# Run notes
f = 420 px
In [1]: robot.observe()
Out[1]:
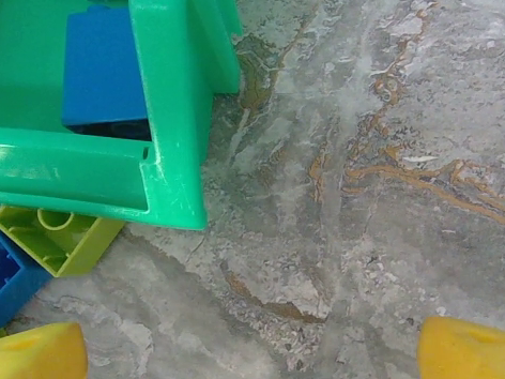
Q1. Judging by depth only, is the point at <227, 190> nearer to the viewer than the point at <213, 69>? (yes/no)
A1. no

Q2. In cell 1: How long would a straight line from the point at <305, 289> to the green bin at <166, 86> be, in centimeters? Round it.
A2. 8

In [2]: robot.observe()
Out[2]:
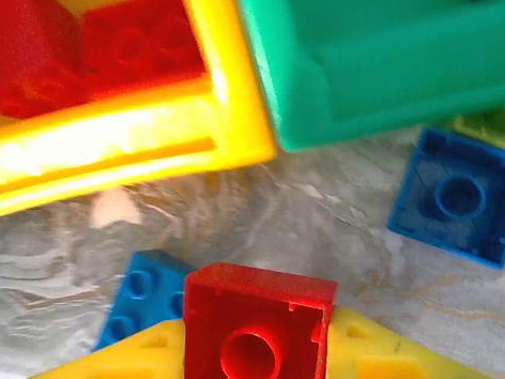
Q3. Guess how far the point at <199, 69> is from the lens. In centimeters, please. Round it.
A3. 13

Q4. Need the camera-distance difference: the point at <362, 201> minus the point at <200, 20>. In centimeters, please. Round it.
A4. 5

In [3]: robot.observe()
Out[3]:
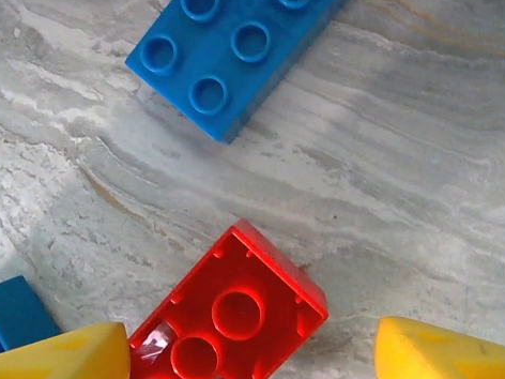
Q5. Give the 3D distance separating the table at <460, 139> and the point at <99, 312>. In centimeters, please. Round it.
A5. 12

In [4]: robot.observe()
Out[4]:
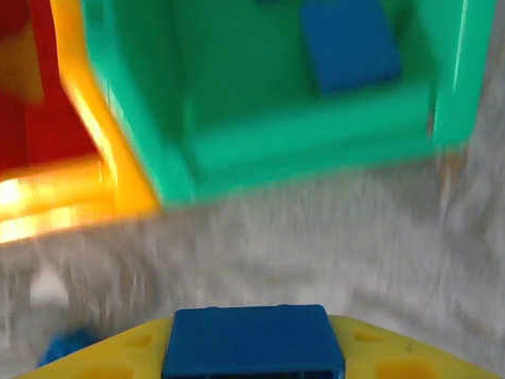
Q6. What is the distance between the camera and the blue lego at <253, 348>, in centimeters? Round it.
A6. 8

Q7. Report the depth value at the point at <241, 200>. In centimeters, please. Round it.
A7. 19

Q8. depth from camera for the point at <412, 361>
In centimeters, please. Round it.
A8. 7

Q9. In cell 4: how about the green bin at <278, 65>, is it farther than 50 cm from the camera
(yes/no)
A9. no

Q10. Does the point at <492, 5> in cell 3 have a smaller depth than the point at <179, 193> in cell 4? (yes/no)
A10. yes

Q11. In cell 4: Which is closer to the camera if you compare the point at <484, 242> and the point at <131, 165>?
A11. point at <131, 165>

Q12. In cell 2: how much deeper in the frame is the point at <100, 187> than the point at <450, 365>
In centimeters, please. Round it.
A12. 6

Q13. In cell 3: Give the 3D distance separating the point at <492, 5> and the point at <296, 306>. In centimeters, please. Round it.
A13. 10

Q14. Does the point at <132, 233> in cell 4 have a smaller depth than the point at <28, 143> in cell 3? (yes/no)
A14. no

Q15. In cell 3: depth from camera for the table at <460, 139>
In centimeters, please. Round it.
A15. 11

